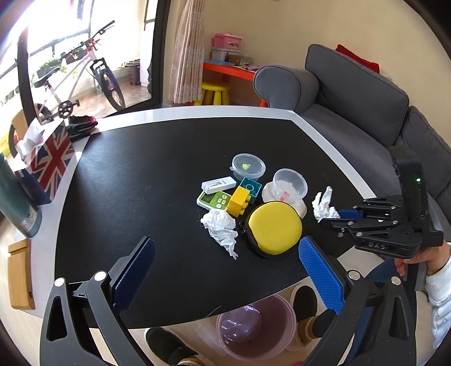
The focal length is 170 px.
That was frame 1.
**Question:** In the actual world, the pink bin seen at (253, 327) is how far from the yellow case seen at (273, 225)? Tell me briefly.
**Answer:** Roughly 19.5 in in a straight line.

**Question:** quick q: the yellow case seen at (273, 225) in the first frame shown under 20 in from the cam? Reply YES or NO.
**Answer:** YES

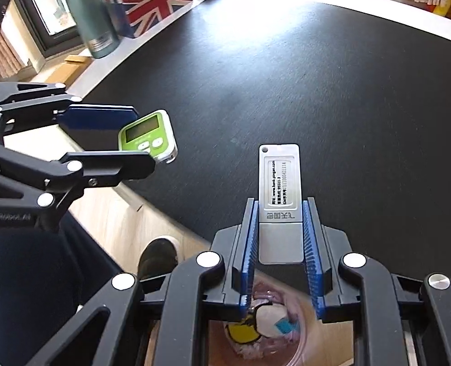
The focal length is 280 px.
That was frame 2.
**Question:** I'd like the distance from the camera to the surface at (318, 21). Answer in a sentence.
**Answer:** The surface at (318, 21) sits about 14.7 in away.

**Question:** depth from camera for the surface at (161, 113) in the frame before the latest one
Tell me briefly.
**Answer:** 17.4 in.

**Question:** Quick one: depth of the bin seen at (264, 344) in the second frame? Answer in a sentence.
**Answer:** It's 21.4 in away.

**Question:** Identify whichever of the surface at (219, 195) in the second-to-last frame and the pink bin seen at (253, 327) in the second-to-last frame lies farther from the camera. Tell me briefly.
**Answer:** the pink bin seen at (253, 327) in the second-to-last frame

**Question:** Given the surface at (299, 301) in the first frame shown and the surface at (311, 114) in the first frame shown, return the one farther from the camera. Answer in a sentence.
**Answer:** The surface at (311, 114) in the first frame shown is more distant.

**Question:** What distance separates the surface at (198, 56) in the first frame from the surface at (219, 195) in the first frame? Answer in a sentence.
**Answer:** It's about 50.1 in.

